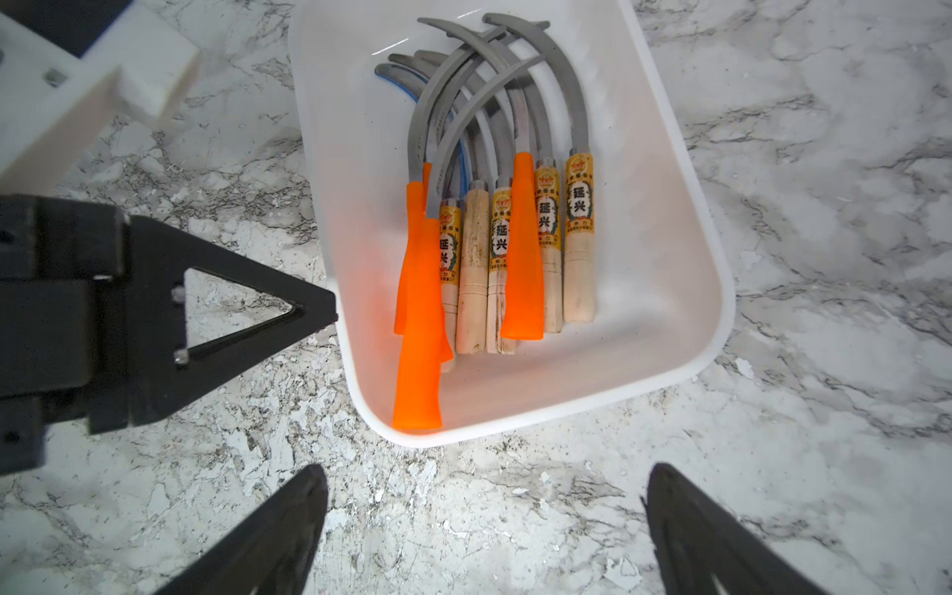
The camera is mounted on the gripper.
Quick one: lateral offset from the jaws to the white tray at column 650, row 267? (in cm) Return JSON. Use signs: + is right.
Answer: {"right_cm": 13.9}
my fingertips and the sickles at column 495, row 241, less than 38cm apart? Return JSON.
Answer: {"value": true}
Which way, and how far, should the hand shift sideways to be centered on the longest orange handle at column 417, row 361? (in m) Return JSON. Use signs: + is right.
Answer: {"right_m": -0.044}
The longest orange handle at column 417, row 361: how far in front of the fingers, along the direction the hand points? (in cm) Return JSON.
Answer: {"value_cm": 12.7}
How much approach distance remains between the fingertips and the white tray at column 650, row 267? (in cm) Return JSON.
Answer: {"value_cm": 19.2}
